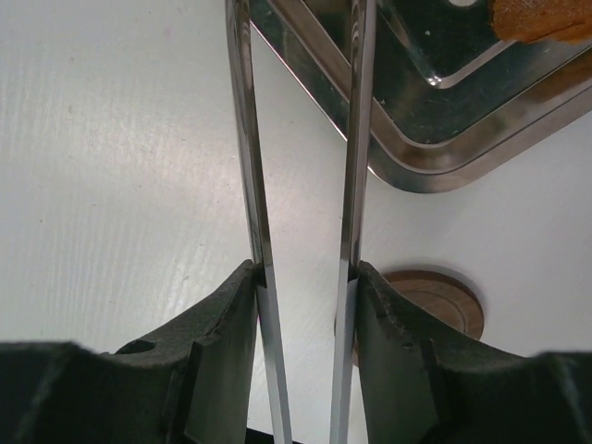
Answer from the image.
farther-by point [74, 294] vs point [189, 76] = 7.7 centimetres
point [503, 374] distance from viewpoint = 3.9 centimetres
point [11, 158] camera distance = 20.4 centimetres
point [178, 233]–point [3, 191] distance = 9.3 centimetres
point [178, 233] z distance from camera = 22.1 centimetres
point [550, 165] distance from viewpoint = 18.4 centimetres
